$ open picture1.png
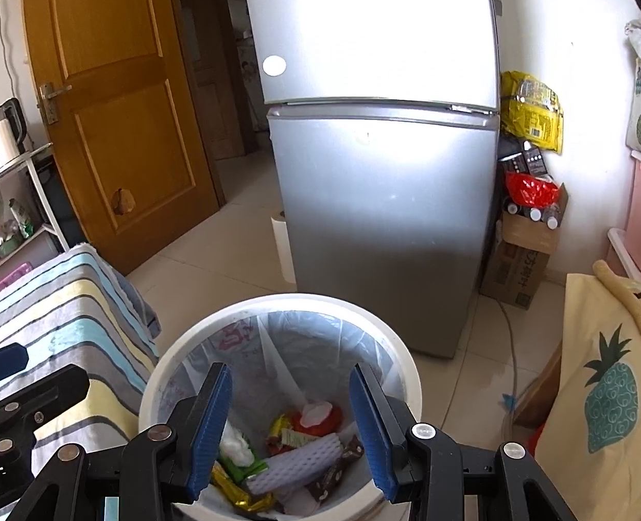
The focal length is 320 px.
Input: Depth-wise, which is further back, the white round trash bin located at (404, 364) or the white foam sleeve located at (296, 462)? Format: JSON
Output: {"answer": "white foam sleeve"}
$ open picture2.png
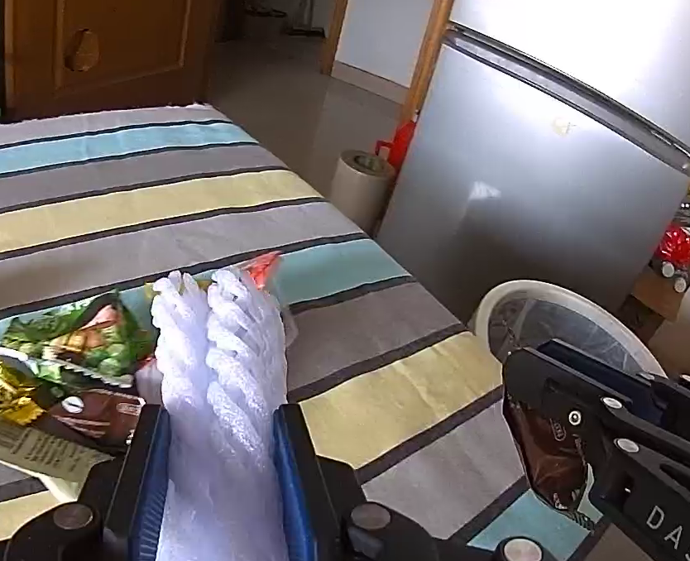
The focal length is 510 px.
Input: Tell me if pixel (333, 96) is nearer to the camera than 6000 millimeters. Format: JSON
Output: {"answer": true}
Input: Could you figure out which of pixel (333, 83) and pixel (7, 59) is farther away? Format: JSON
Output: {"answer": "pixel (333, 83)"}
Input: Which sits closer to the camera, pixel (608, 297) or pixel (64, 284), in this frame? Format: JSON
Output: {"answer": "pixel (64, 284)"}
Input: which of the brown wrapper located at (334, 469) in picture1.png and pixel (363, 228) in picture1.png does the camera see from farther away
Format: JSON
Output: {"answer": "pixel (363, 228) in picture1.png"}
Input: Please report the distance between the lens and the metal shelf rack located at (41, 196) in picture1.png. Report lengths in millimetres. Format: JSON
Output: {"answer_mm": 801}
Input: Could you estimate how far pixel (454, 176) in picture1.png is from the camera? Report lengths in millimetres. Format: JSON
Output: {"answer_mm": 519}
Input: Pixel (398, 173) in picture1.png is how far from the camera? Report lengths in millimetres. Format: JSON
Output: {"answer_mm": 571}
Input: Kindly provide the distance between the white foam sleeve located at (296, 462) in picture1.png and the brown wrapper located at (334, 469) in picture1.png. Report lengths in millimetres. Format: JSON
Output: {"answer_mm": 44}
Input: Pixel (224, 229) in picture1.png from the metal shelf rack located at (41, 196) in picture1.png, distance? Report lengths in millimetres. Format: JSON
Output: {"answer_mm": 926}
